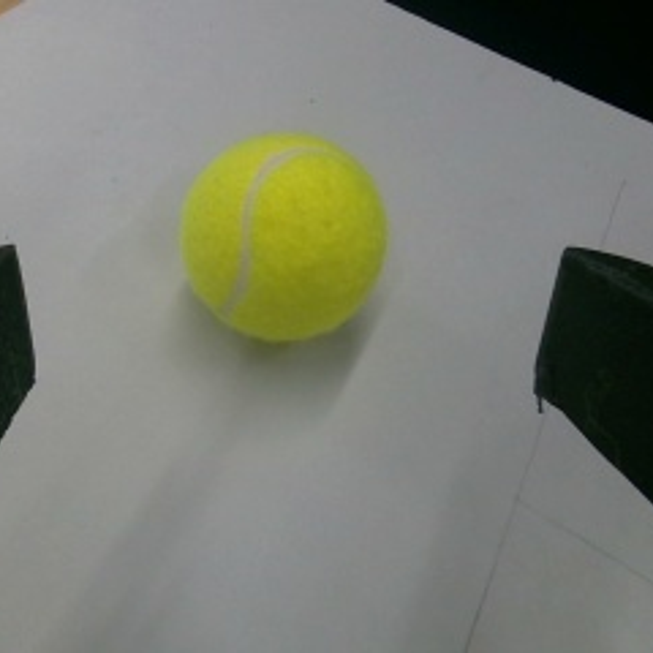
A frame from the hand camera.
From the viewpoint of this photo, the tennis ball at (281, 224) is 163 mm away.
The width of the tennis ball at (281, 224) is 62 mm.
